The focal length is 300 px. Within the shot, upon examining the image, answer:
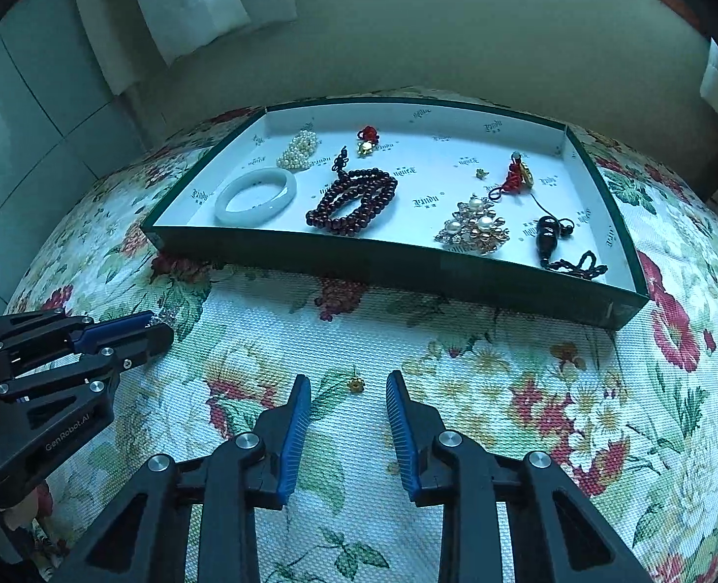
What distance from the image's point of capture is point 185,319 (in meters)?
0.167

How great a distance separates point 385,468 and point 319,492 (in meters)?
0.030

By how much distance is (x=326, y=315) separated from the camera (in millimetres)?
157

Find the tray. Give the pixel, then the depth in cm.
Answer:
(394, 267), 14.5 cm

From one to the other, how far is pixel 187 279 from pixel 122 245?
0.133 metres

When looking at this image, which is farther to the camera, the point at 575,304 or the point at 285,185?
the point at 285,185

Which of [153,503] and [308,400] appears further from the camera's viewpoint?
[308,400]

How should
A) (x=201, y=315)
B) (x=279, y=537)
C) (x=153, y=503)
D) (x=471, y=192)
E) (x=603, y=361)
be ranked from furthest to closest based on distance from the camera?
(x=471, y=192) > (x=201, y=315) > (x=603, y=361) > (x=279, y=537) > (x=153, y=503)

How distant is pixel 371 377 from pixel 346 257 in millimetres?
59

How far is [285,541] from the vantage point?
0.091 metres

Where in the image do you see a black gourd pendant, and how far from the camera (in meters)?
[547, 237], 0.155 meters

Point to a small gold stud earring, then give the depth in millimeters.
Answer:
(356, 384), 133 millimeters

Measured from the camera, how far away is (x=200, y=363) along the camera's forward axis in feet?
0.484

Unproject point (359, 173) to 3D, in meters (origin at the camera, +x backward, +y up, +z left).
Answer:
(-0.211, 0.087, 0.000)

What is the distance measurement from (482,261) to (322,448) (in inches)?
4.17

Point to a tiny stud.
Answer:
[481,173]

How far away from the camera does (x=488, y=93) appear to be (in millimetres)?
403

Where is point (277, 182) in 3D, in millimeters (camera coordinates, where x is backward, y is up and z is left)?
(-236, 92, 68)

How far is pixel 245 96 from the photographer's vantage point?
1.602 ft

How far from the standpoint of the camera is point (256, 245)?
0.160 m

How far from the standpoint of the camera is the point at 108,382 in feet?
0.307
